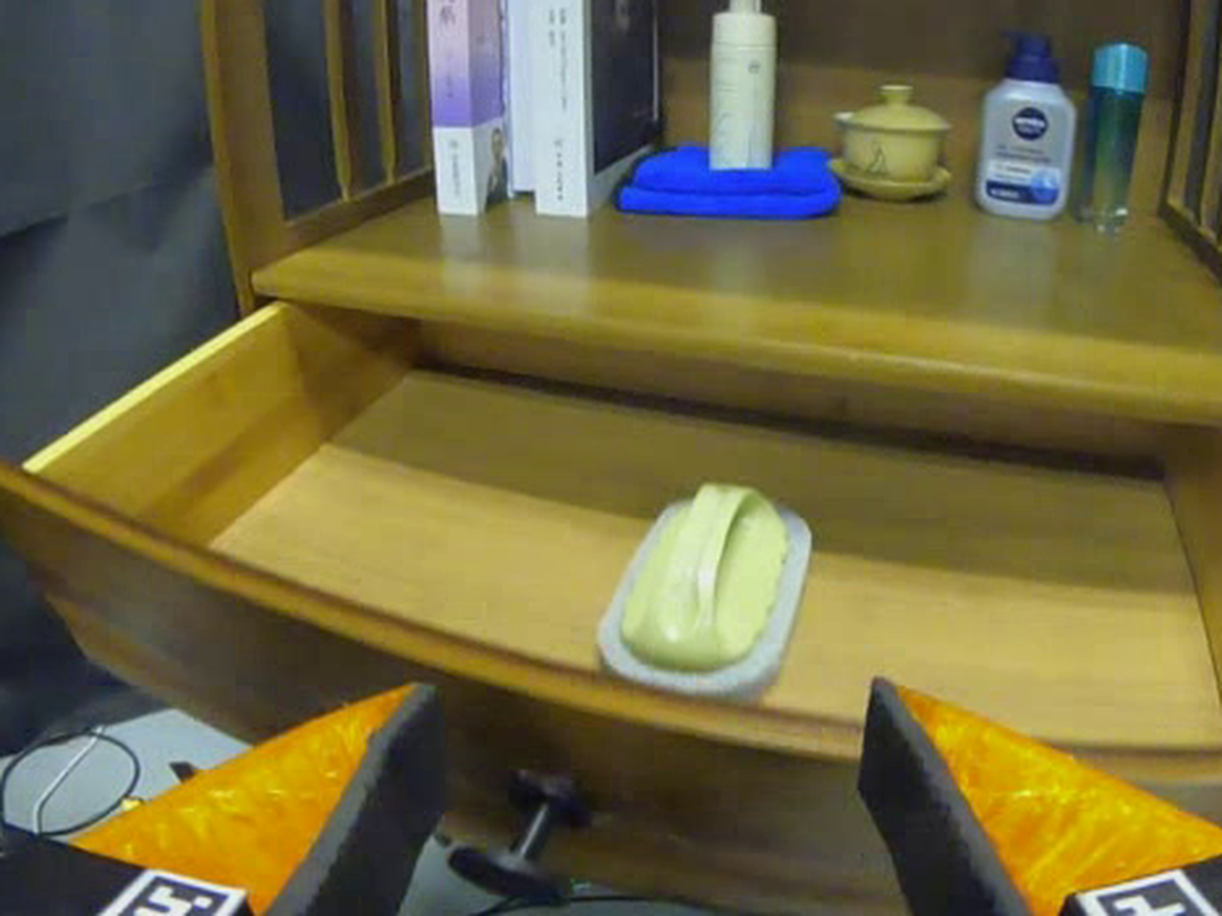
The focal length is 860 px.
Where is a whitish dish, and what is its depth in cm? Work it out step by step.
Pixel: (705, 587)
Opposite edges: (630, 566), (797, 617)
Size in pixels = √((797 − 630)² + (617 − 566)²) = 175 px
Physical size ≈ 7.5 cm
Depth = focal length × physical size / size in pixels = 860 × 7.5 / 175 = 36.9 cm
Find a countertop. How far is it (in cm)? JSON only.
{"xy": [809, 304], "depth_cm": 38.4}
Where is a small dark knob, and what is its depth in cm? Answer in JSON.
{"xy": [545, 815], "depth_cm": 20.2}
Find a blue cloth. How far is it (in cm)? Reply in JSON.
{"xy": [728, 187], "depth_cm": 51.1}
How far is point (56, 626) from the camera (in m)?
0.78
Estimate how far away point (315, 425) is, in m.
0.47
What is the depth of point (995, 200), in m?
0.53
